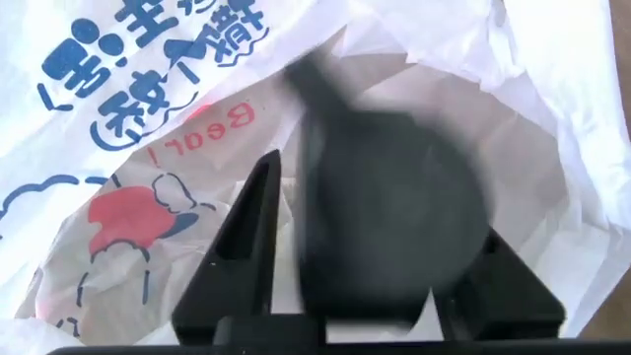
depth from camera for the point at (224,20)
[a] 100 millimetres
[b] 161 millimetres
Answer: [b]
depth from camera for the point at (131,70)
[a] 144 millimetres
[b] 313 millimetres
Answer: [a]
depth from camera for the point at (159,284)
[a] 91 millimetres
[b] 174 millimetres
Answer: [b]
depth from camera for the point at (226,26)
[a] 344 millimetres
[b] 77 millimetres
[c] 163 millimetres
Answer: [c]
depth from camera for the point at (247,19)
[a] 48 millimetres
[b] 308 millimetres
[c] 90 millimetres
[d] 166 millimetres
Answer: [d]
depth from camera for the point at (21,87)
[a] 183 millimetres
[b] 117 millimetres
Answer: [b]
